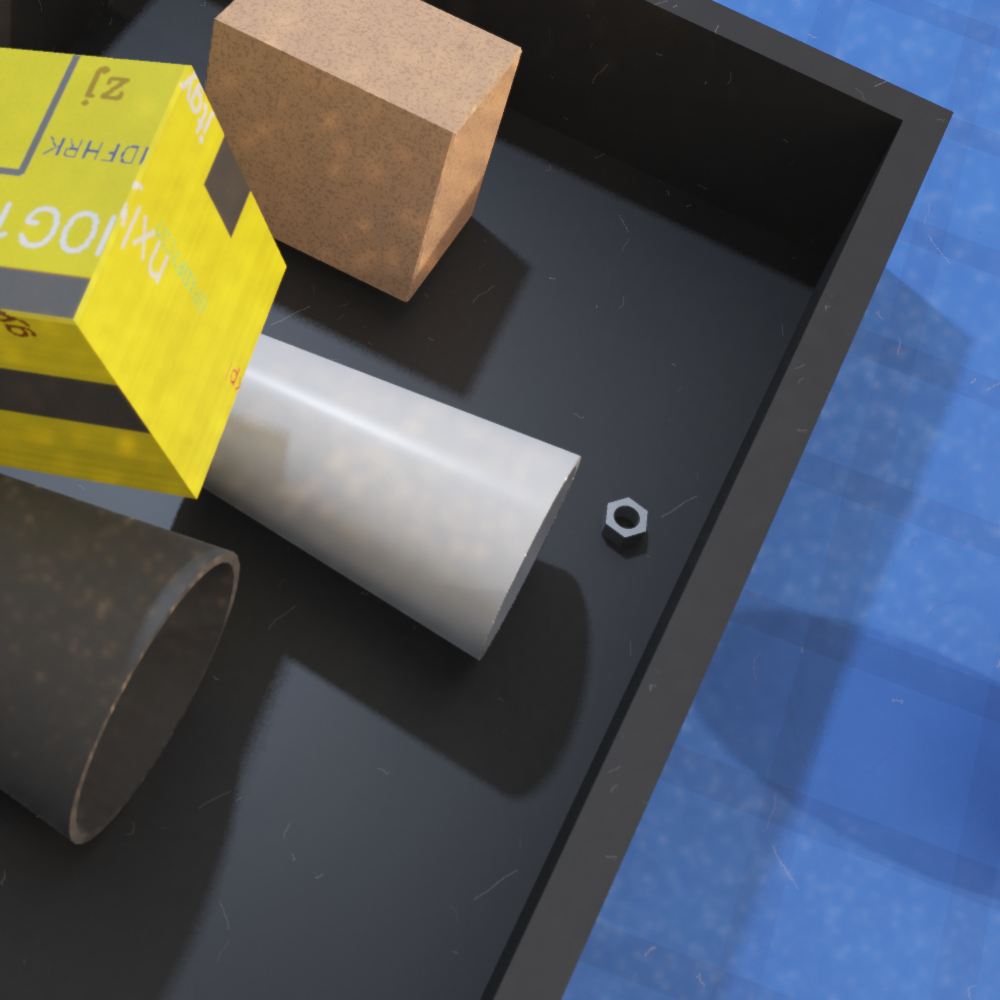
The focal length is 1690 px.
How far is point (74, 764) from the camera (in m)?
0.397
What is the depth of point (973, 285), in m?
0.620
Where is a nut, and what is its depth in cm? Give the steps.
Position in the image: (628, 512)
Edge pixels: (621, 546), (627, 498)
Size in pixels = √((627 − 621)² + (546 − 498)²) = 48 px
Actual size ≈ 1.6 cm
Distance = focal length × actual size / size in pixels = 1690 × 1.6 / 48 = 56.3 cm
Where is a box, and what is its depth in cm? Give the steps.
Position in the image: (360, 126)
Edge pixels: (209, 55), (480, 182)
Size in pixels = √((480 − 209)² + (182 − 55)²) = 299 px
Actual size ≈ 9.9 cm
Distance = focal length × actual size / size in pixels = 1690 × 9.9 / 299 = 56.0 cm
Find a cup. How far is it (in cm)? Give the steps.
Position in the image: (391, 488)
Edge pixels: (350, 578), (421, 395)
Size in pixels = √((421 − 350)² + (578 − 395)²) = 196 px
Actual size ≈ 5.6 cm
Distance = focal length × actual size / size in pixels = 1690 × 5.6 / 196 = 48.3 cm
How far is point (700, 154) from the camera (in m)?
0.597
